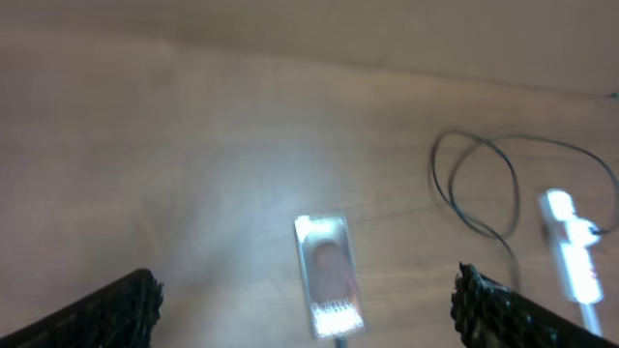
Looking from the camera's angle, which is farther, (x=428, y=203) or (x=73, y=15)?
(x=428, y=203)

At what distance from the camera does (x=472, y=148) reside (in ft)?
2.026

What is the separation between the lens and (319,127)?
1.724ft

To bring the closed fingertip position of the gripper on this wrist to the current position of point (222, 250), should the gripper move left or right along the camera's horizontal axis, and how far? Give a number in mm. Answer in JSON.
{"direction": "left", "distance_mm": 118}

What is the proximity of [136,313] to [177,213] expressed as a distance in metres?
0.364

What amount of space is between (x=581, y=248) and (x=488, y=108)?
0.322 m

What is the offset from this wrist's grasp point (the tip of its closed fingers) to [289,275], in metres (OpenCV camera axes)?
(-0.029, 0.109, 0.352)

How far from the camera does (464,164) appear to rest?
0.600 meters

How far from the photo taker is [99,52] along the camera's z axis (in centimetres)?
44.7

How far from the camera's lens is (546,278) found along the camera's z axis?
23.23 inches

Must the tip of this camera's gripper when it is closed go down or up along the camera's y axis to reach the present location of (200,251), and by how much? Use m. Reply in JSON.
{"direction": "down", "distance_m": 0.070}

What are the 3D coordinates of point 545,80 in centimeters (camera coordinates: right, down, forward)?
(53.6, -21.5, 71.1)

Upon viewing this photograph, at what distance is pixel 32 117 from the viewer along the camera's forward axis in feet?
1.314

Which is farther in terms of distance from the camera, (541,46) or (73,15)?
(541,46)

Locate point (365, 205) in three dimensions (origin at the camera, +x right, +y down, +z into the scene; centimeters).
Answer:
(8.9, 5.0, 51.3)

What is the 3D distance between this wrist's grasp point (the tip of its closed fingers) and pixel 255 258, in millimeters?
362

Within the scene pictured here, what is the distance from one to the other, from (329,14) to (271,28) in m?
0.091

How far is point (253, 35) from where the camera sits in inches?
19.49

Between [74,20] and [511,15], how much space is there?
65.8 cm

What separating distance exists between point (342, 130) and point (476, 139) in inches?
11.49

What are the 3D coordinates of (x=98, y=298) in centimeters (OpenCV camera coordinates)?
(-4.9, 2.9, 7.2)

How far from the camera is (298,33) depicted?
1.638ft

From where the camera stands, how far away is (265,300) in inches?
16.87

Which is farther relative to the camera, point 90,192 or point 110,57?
point 110,57

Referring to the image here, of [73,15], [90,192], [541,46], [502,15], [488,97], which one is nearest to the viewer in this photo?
[90,192]

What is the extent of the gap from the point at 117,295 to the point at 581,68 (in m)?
0.911

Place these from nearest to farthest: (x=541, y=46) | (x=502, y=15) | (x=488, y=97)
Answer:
(x=502, y=15) < (x=541, y=46) < (x=488, y=97)
